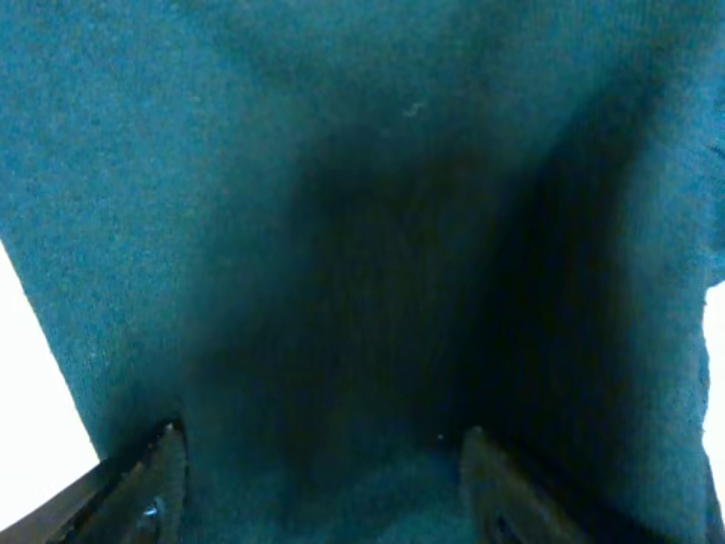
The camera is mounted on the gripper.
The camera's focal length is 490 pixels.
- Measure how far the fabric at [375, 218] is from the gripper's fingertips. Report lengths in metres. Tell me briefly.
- 0.046 m.
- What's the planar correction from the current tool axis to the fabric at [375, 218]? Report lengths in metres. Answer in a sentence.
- Move the gripper 0.009 m to the right and 0.044 m up.
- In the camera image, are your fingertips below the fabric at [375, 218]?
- Yes.
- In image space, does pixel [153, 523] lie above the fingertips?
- No.
